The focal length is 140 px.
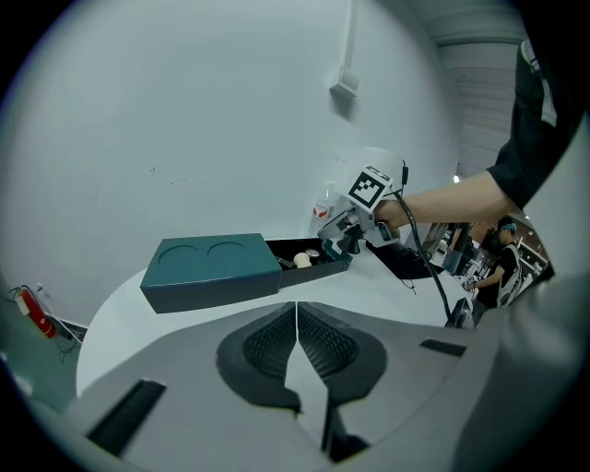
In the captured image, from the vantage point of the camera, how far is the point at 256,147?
34.7 centimetres

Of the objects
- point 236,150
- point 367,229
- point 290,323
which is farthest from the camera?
point 236,150

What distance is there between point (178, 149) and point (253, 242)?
0.327 m

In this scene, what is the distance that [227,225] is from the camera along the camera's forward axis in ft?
1.378

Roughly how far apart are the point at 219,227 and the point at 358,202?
0.396 m

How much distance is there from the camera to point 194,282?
18.6 centimetres

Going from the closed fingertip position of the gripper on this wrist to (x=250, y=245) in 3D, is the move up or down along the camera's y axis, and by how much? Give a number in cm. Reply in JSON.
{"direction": "up", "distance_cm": 3.2}

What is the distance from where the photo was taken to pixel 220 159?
1.076 feet

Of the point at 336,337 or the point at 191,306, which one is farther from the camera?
the point at 191,306

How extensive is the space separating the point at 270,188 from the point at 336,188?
0.221 metres

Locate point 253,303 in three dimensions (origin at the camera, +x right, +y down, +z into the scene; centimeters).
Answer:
(-7.7, 13.3, 25.3)

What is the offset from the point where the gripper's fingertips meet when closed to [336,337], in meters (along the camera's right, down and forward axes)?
(0.016, 0.003, -0.045)

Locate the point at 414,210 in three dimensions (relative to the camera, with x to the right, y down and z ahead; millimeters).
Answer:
(233, -50, 217)

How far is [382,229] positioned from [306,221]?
0.298m

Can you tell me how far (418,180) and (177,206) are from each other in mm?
1239

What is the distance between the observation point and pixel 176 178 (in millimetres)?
301

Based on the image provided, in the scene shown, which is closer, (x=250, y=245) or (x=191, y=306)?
(x=191, y=306)

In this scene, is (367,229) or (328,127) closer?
(367,229)

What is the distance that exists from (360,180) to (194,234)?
47.6 centimetres

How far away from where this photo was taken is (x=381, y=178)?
0.723 feet

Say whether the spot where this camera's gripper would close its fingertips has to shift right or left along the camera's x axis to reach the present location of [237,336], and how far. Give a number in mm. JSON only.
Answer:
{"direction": "left", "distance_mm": 36}

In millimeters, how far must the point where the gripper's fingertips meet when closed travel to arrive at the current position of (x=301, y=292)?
206

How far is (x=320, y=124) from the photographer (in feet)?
1.218

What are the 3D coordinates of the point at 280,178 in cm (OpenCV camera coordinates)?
(-3.9, -18.2, 41.6)

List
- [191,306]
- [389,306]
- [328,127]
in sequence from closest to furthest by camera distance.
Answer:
[191,306], [389,306], [328,127]

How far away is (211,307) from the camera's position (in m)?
0.221

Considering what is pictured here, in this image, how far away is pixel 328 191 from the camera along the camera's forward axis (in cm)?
44.4
